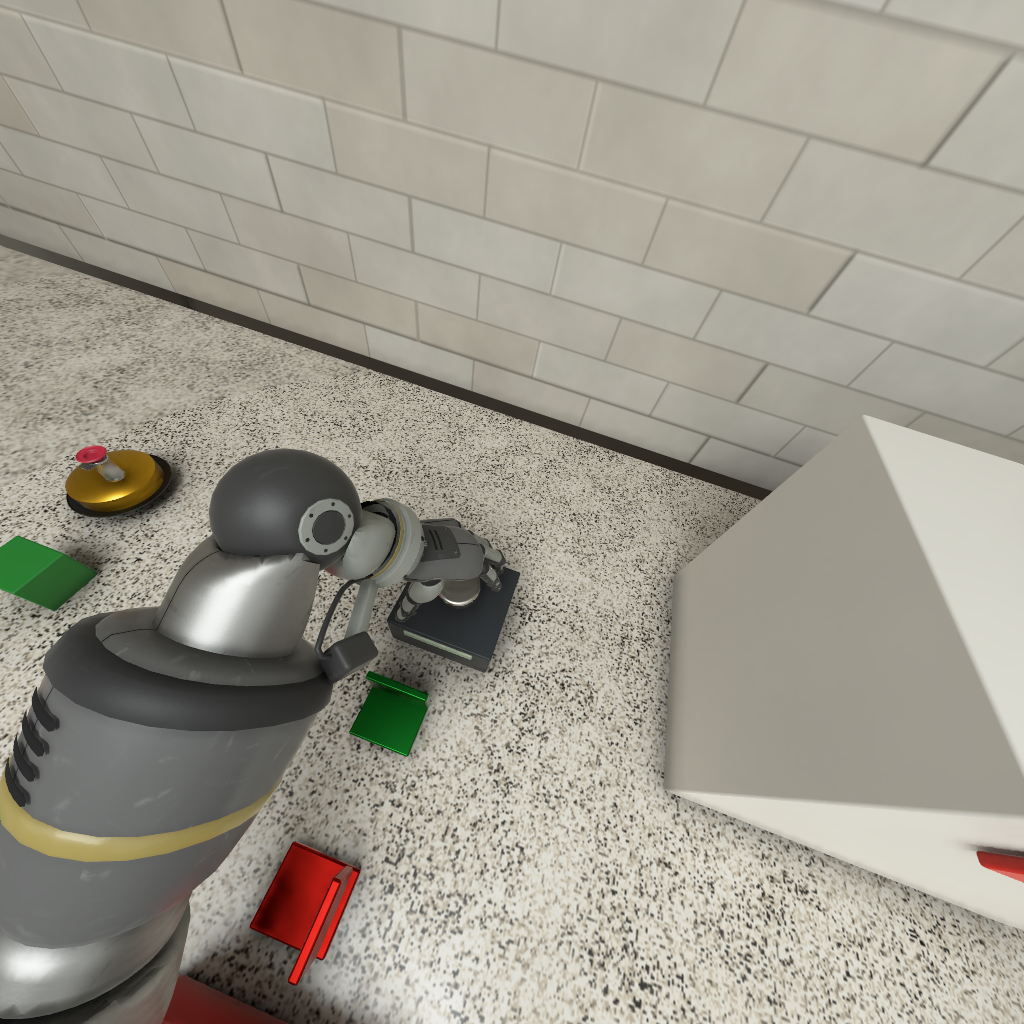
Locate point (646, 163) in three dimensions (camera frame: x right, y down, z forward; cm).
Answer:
(15.0, -38.9, 40.6)

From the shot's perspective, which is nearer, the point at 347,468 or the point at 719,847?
the point at 719,847

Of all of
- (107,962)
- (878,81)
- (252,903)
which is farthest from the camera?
(878,81)

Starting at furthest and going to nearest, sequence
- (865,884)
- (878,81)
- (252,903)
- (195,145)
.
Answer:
(195,145), (865,884), (878,81), (252,903)

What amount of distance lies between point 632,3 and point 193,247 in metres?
0.77

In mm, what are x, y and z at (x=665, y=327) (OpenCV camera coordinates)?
(222, -266, 525)

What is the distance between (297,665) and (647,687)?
406mm

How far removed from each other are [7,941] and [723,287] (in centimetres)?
72.9

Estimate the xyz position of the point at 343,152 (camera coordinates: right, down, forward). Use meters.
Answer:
(-0.225, -0.480, 0.485)

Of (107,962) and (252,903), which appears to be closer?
(107,962)

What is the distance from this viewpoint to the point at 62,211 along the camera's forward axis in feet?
2.27

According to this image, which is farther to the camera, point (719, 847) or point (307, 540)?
point (719, 847)

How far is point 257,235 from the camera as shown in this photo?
0.61m

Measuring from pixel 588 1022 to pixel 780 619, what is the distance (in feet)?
1.18

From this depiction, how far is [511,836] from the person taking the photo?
1.148 ft

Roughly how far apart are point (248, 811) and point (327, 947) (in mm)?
239

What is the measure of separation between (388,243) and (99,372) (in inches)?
21.28

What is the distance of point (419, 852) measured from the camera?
33.4cm

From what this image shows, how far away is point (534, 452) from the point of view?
0.66 m

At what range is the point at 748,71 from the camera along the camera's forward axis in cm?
34.0

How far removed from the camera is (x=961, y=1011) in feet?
1.07

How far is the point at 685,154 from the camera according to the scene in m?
0.39

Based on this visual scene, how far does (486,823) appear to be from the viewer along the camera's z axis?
1.157 ft
